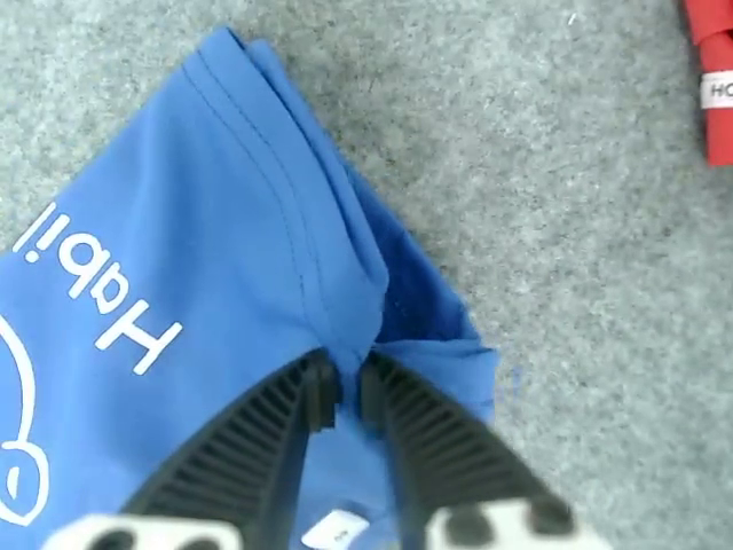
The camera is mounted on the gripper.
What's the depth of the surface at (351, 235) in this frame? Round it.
13 cm

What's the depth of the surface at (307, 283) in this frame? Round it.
13 cm

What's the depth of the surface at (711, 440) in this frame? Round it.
17 cm

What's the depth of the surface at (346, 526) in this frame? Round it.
15 cm

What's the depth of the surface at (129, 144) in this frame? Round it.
15 cm

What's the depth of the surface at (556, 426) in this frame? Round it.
17 cm

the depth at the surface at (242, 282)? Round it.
15 cm

